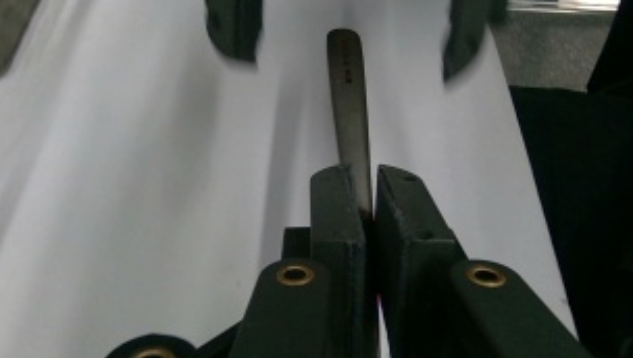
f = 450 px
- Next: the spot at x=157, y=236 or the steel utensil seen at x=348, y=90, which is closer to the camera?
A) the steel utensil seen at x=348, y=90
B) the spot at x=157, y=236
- A)
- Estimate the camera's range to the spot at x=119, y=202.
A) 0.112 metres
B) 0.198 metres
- B)
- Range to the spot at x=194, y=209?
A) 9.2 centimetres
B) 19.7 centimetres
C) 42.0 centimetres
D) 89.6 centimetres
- B)
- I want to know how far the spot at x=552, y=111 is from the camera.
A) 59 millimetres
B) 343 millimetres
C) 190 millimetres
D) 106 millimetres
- B)
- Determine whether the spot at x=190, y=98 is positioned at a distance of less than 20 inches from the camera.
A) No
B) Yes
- B)
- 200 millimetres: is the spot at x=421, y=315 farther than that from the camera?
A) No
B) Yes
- A)
